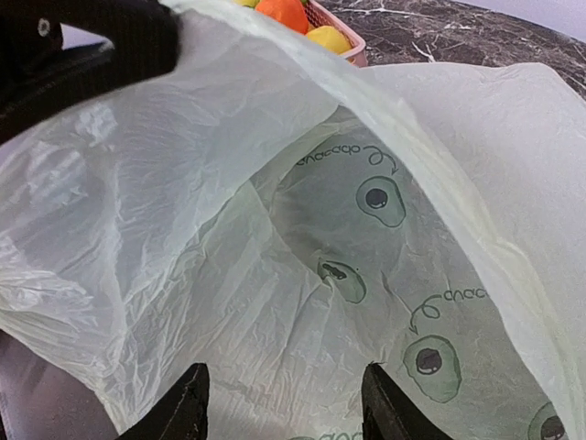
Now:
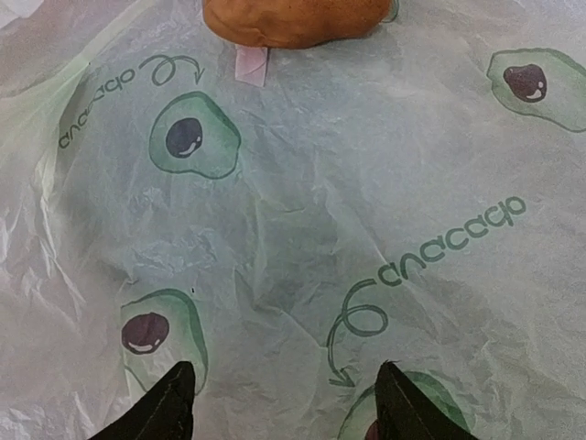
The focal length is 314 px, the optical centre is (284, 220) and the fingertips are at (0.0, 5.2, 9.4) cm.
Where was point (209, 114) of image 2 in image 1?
[393, 193]
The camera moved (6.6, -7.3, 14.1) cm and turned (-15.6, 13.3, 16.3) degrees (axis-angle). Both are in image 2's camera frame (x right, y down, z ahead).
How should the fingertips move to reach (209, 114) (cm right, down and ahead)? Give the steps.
Same point in image 1: (393, 193)
Lens distortion: too large to triangulate
Depth ≈ 15.4 cm
Right of the camera ≈ -3.9 cm
Down from the camera ≈ -5.5 cm
Offset = (right, down, depth) − fingertips = (-3.9, -5.5, 15.4) − (0.0, 5.2, 9.4) = (-3.9, -10.7, 6.0) cm
Would closing now pinch that exact spot? no
